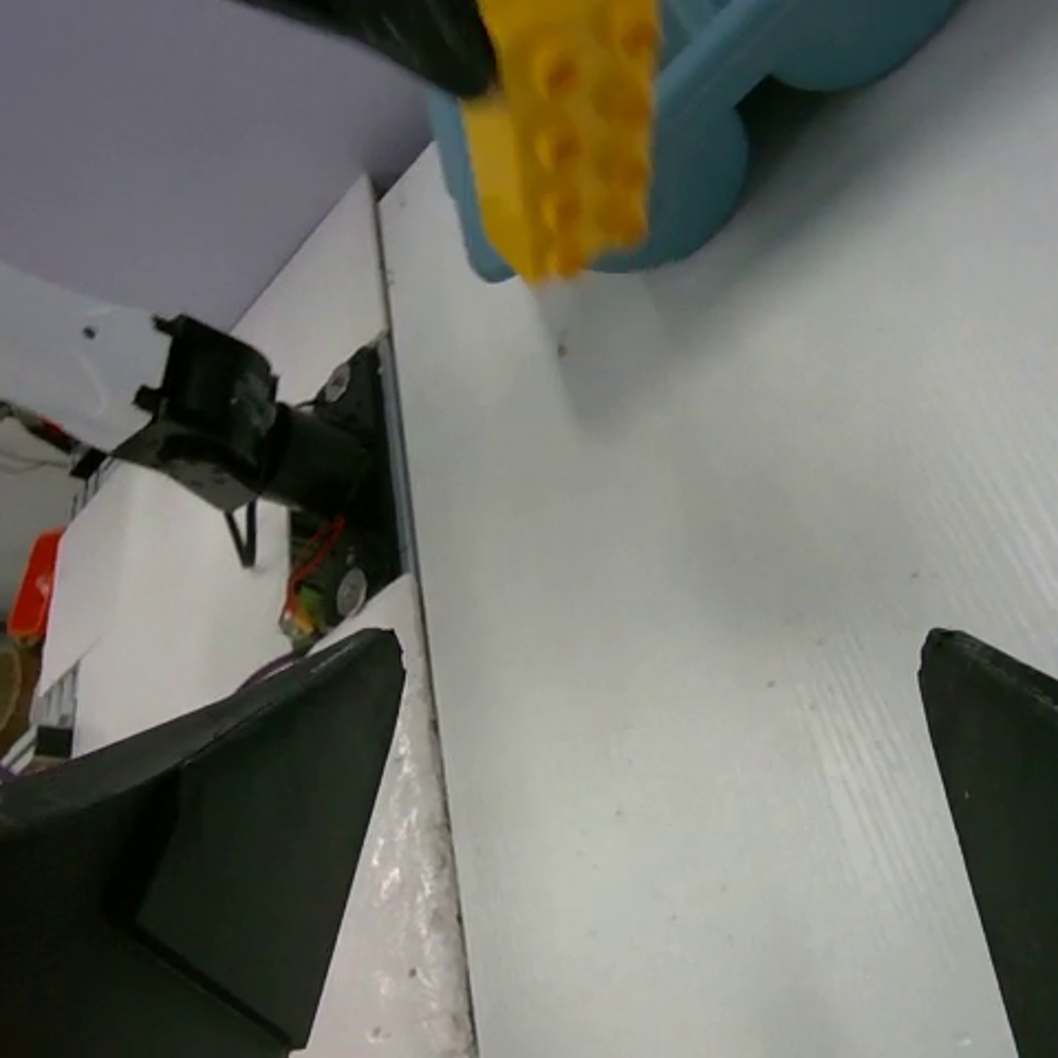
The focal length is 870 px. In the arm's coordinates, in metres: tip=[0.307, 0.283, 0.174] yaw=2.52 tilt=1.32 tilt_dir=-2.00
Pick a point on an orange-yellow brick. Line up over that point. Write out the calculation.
Orange-yellow brick: at (563, 142)
Spot straight below the gripper: (992, 756)
Offset right in the image: about 0.007 m, after correcting for the viewing angle (in raw pixels, the point is left of the landing spot)
Offset up in the image: about 0.081 m
Image right, in the arm's axes = (cos(yaw), sin(yaw)) = (cos(2.52), sin(2.52)) = (-0.813, 0.582)
Image up, in the arm's axes = (-sin(yaw), cos(yaw)) = (-0.582, -0.813)
Move = offset right * image right + offset up * image up = 0.007 * (-0.813, 0.582) + 0.081 * (-0.582, -0.813) = (-0.053, -0.062) m
Target = tip + move = (0.307, 0.283) + (-0.053, -0.062) = (0.254, 0.221) m
Length of the move = sqrt((-0.053)^2 + (-0.062)^2) = 0.082 m
Lined up before the move (within 0.02 m)? 0.082 >= 0.02, so no
